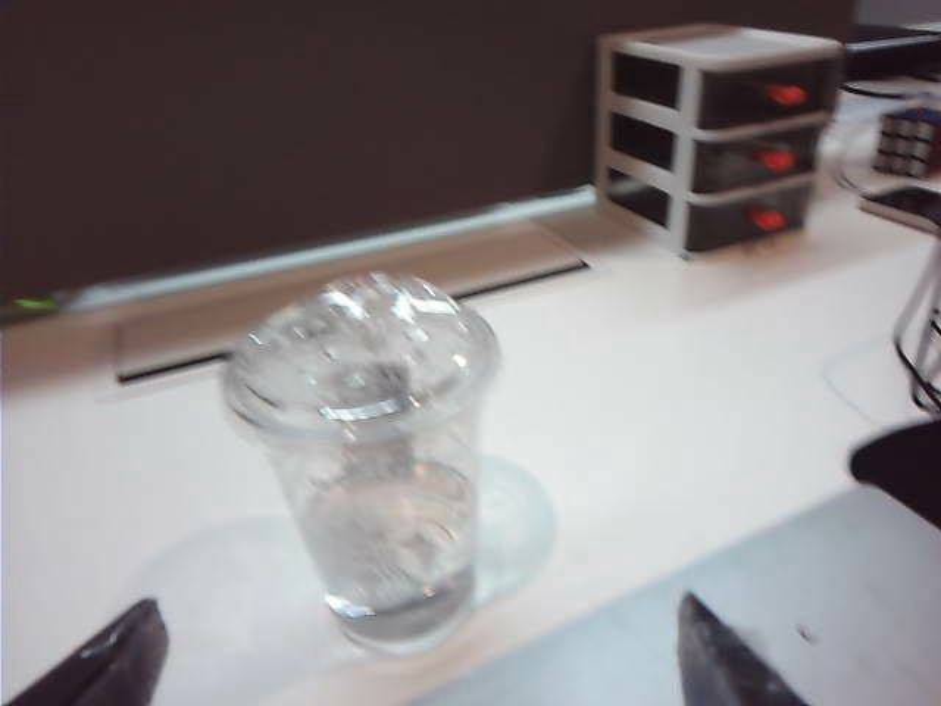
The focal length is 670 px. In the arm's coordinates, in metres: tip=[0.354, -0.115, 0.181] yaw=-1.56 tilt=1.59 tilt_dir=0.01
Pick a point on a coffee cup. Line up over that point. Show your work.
Coffee cup: pixel (369, 471)
Going straight down, the gripper lands: below the picture
Gap right in the picture: about -0.031 m
Gap up in the picture: about 0.101 m
Picture right, in the arm's axes = (cos(yaw), sin(yaw)) = (cos(-1.56), sin(-1.56)) = (0.011, -1.000)
Picture up, in the arm's axes = (-sin(yaw), cos(yaw)) = (1.000, 0.011)
Move = gap right * picture right + gap up * picture up = -0.031 * (0.011, -1.000) + 0.101 * (1.000, 0.011) = (0.101, 0.032) m
New position = tip + move = (0.354, -0.115) + (0.101, 0.032) = (0.455, -0.083) m
Distance to move = sqrt(0.101^2 + 0.032^2) = 0.106 m
Lined up already (within 0.02 m)? 0.106 >= 0.02, so no
